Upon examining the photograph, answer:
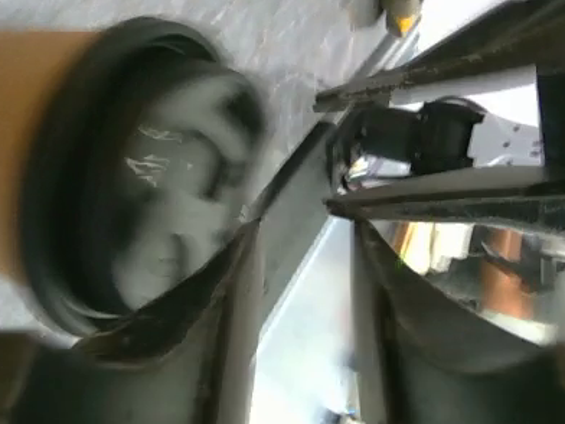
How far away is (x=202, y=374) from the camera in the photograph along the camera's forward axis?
0.266 feet

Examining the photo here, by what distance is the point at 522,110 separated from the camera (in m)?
0.871

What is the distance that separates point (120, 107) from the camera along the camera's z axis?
0.124 meters

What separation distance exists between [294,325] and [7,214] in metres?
0.512

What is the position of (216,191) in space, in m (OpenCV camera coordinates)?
(-0.018, -0.006, 0.162)

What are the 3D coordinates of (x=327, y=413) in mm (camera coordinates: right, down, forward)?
(69, 301, 876)

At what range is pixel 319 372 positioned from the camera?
76.1 centimetres

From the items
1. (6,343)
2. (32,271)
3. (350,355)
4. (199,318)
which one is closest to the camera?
(6,343)

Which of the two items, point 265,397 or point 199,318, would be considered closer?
point 199,318

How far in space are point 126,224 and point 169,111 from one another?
0.090 ft

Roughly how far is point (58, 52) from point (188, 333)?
83 mm

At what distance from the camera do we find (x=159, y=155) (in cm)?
13.3

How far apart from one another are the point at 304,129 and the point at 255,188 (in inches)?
13.19

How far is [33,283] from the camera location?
12.6 cm

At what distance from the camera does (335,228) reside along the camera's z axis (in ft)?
2.201

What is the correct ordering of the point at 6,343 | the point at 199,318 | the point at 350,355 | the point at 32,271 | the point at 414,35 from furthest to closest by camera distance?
the point at 350,355, the point at 414,35, the point at 32,271, the point at 199,318, the point at 6,343

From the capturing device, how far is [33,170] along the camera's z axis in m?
0.119

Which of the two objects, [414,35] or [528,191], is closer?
[528,191]

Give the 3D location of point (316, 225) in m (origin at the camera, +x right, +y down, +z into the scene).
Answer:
(0.036, 0.014, 0.596)

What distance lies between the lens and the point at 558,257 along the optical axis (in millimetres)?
1176

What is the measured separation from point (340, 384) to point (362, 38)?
0.554m

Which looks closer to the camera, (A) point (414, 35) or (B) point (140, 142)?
(B) point (140, 142)

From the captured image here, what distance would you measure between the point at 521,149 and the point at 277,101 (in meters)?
0.255
